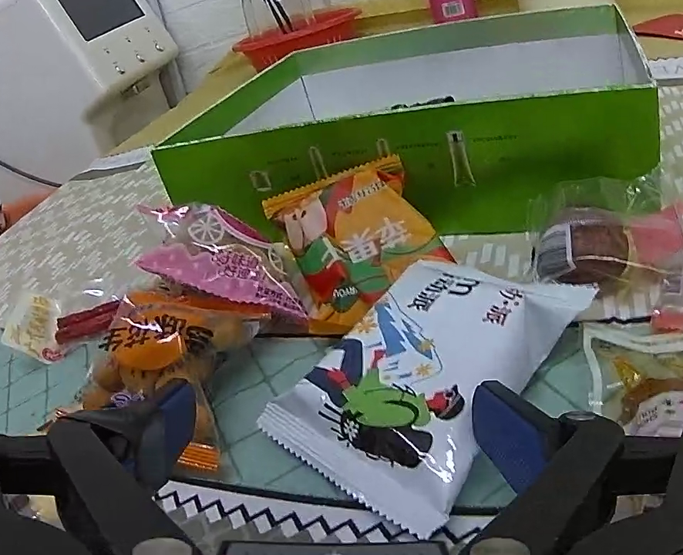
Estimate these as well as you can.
[request] Looking at this photo, is the surface at (139, 371) or the surface at (472, 451) farther from where the picture was taken?
[reply] the surface at (139, 371)
[request] Tell me the distance from the camera to the surface at (522, 528).
[reply] 63 millimetres
[request] Would you say the surface at (404, 282) is behind the surface at (17, 410), depth-wise, from the camera's view? Yes or no?
[reply] no
[request] I want to know how far the surface at (388, 234) is from the camera.
[reply] 261 millimetres
[request] What is the distance between the surface at (388, 234) and the surface at (472, 451), measured point to point?
[reply] 125 millimetres
[request] camera to the surface at (196, 382) distance pls
[reply] 206 millimetres
